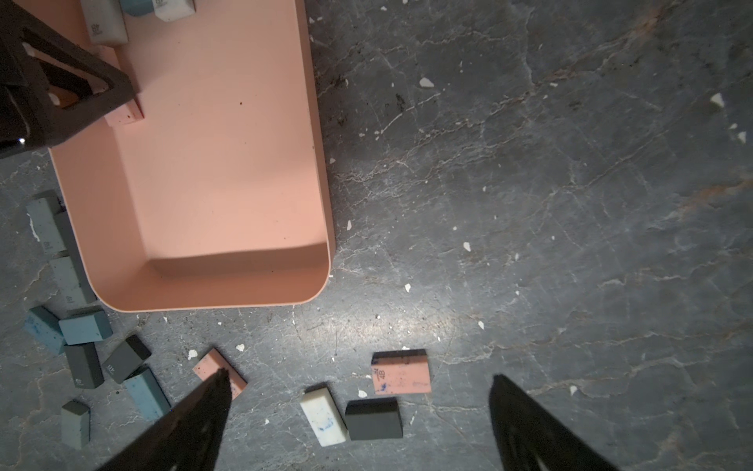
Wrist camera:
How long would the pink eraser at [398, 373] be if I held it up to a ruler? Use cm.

about 4.4 centimetres

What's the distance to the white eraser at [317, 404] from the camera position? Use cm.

about 22.3 centimetres

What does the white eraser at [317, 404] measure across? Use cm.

about 2.7 centimetres

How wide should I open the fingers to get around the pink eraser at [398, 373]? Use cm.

about 2.7 centimetres

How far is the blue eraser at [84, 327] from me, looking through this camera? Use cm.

about 24.8 centimetres

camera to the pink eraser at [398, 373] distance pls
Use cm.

about 20.5 centimetres

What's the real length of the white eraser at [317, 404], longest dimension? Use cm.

about 4.8 centimetres

